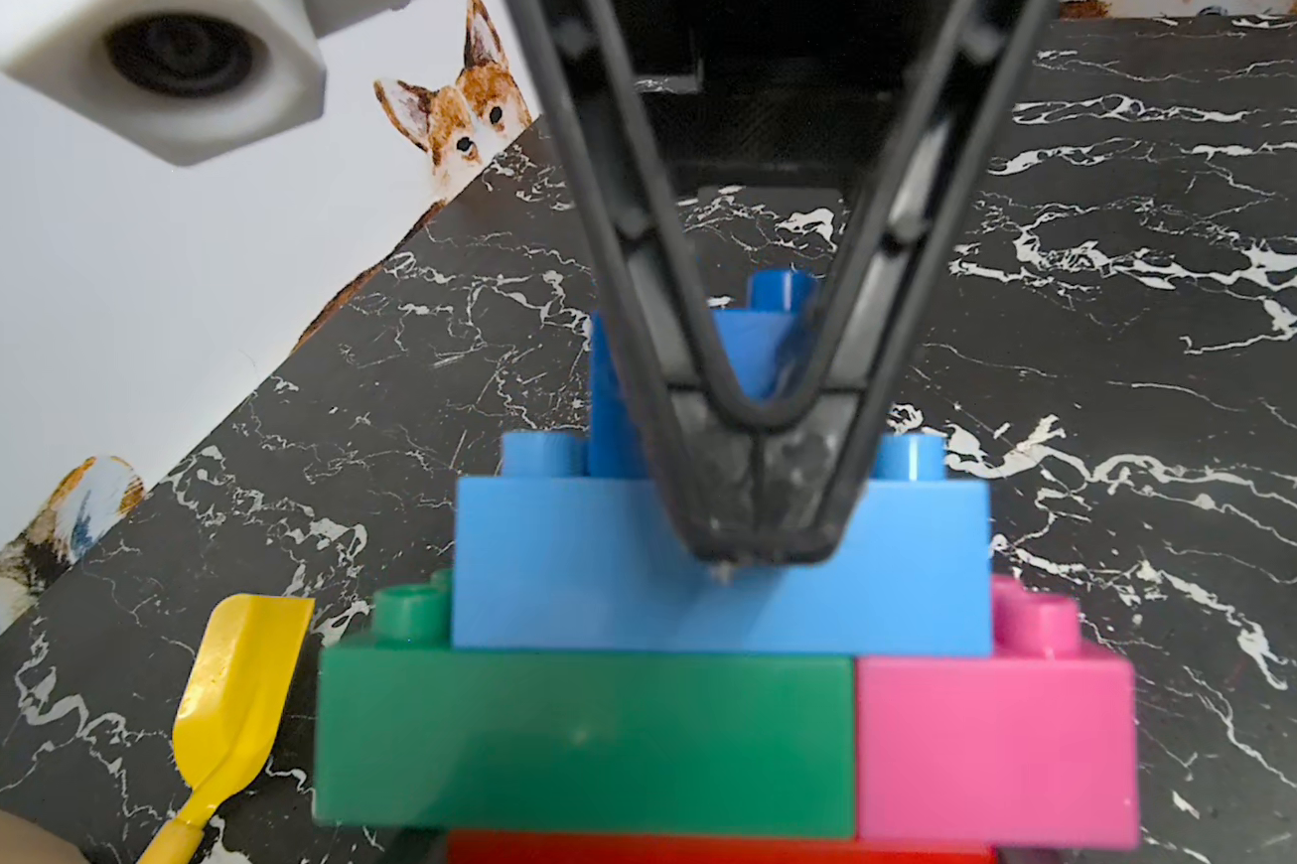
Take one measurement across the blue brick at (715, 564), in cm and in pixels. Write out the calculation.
Physical span: about 6.1 cm
Opposite edges: (455, 562), (989, 568)
Span in the image = sqrt((989 - 455)^2 + (568 - 562)^2) = 534 px
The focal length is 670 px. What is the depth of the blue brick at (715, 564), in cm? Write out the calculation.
Depth = focal length * physical span / span in the image = 670 * 6.1 / 534 = 7.7 cm
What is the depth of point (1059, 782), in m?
0.071
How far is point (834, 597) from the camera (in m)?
0.073
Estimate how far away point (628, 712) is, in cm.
7.3
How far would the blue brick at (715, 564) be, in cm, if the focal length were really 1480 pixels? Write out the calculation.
Depth = focal length * physical span / span in the image = 1480 * 6.1 / 534 = 16.9 cm
